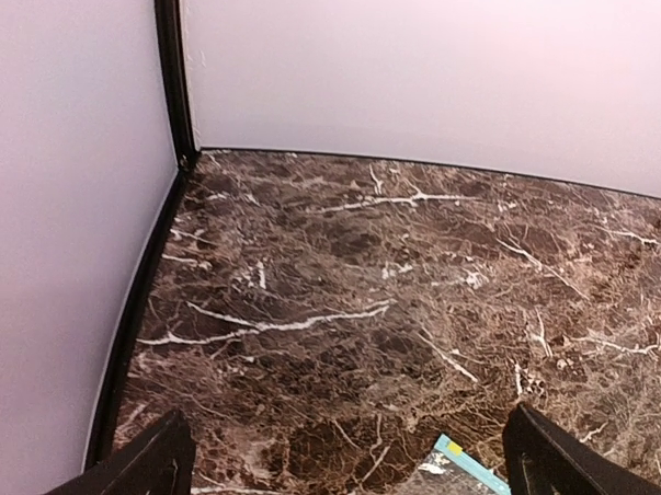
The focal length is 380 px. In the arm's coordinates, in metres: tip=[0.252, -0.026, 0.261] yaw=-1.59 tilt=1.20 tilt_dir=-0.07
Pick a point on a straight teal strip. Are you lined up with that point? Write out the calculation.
Straight teal strip: pixel (464, 461)
Spot straight below the gripper: below the picture
Gap right in the picture ≈ 0.143 m
Gap up in the picture ≈ 0.029 m
Picture right, in the arm's axes = (cos(yaw), sin(yaw)) = (cos(-1.59), sin(-1.59)) = (-0.019, -1.000)
Picture up, in the arm's axes = (-sin(yaw), cos(yaw)) = (1.000, -0.019)
Move = gap right · picture right + gap up · picture up = 0.143 · (-0.019, -1.000) + 0.029 · (1.000, -0.019) = (0.026, -0.144) m
Goal = tip + move = (0.252, -0.026) + (0.026, -0.144) = (0.278, -0.170) m
Length of the move = √(0.026² + (-0.144)²) = 0.146 m
Lined up (within 0.02 m)? 0.146 ≥ 0.02, so no
